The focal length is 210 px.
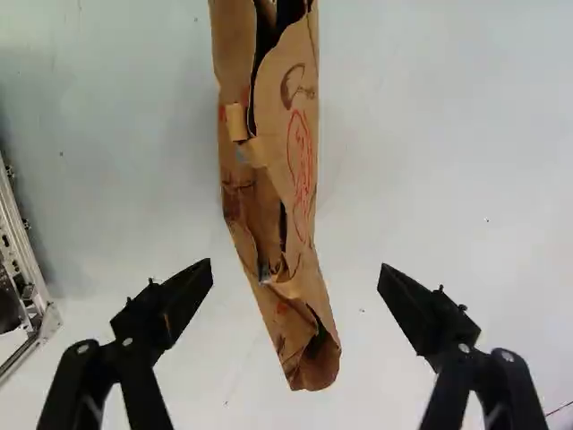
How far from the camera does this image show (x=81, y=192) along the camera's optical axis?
1.374 ft

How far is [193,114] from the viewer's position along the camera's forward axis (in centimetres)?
41.4

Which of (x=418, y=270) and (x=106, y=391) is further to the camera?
(x=418, y=270)

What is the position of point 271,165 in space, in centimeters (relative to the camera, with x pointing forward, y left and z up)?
(15.3, 1.7, 4.2)

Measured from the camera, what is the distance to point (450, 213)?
616mm

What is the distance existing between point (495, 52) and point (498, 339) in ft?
3.553

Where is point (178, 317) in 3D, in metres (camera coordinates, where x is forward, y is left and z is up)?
(0.131, 0.072, -0.058)

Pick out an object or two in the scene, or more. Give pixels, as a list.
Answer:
- narrow bag (269, 179)

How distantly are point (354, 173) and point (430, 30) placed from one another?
33.6cm

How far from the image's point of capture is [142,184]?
0.437 meters

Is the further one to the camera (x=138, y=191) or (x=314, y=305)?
(x=138, y=191)

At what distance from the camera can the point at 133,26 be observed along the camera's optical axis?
35.1cm

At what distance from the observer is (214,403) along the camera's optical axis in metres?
0.690

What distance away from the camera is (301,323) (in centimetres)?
21.9

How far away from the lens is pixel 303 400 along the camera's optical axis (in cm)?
77.3

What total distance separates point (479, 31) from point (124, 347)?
31.27 inches

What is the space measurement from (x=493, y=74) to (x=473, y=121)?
0.114 metres

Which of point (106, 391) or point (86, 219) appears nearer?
point (106, 391)
